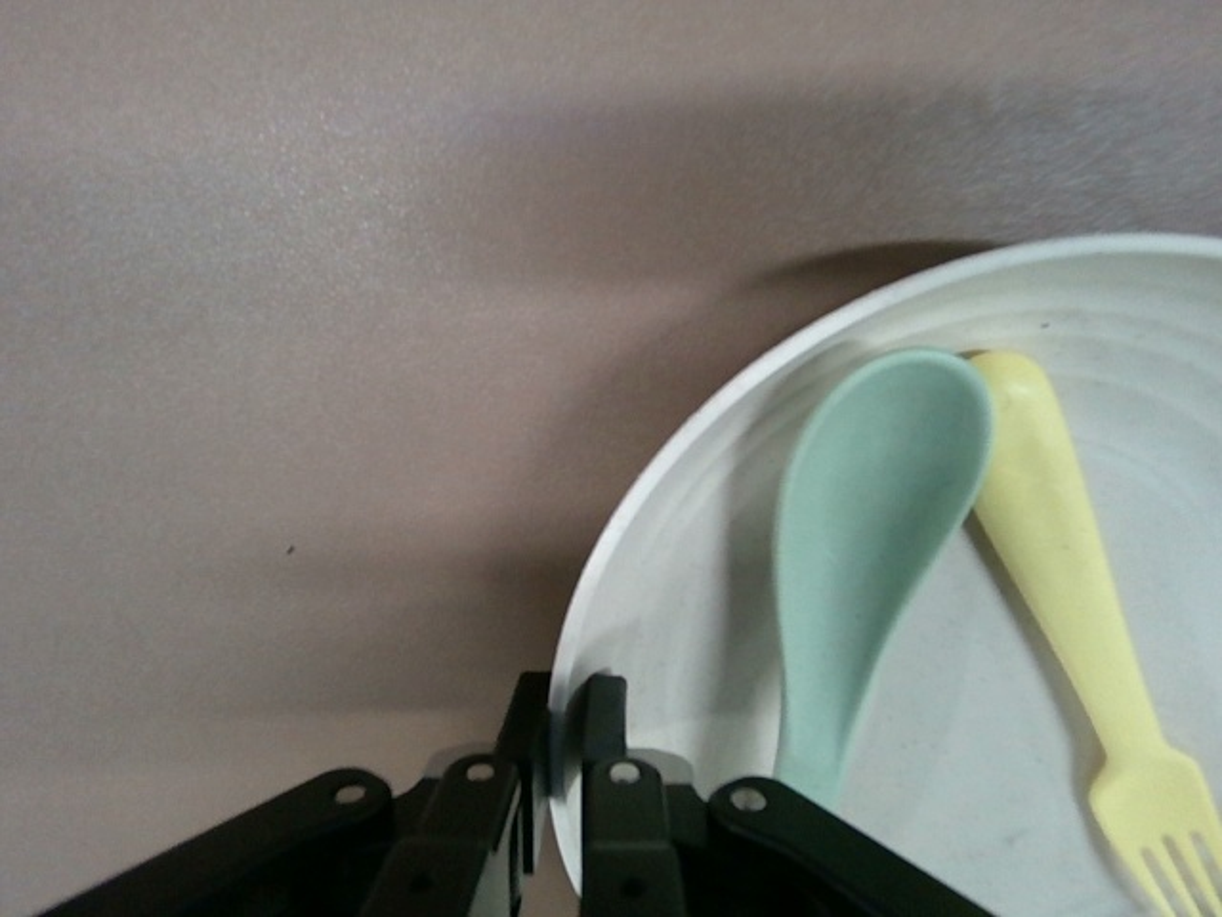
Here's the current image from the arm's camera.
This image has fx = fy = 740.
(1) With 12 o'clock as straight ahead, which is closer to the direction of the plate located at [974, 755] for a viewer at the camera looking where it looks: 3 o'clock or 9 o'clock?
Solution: 3 o'clock
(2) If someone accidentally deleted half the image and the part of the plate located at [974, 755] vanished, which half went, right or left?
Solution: right
